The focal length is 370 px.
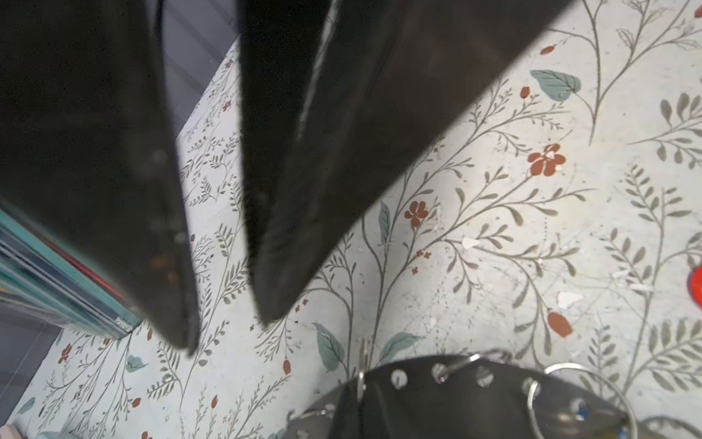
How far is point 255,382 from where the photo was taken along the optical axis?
24.0 centimetres

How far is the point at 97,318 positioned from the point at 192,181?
15.0 cm

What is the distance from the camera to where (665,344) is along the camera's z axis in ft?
0.455

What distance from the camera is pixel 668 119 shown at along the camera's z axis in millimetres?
168

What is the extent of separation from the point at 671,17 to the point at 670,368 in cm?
16.8

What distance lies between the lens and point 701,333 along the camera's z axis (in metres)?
0.134

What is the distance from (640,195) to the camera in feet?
0.534

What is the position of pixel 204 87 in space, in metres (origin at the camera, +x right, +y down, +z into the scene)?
(-0.218, -0.185, 0.546)

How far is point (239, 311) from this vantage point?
27.6 cm

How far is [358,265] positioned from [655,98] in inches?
6.93

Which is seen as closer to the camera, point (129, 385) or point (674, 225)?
point (674, 225)

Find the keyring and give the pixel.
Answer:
(531,411)

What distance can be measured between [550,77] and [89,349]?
45.0 centimetres

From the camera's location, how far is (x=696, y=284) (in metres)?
0.140

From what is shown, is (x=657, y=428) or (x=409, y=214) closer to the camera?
(x=657, y=428)

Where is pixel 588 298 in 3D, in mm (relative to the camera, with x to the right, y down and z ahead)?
(101, 31, 158)

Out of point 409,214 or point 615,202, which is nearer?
point 615,202

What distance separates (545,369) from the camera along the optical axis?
15.7cm
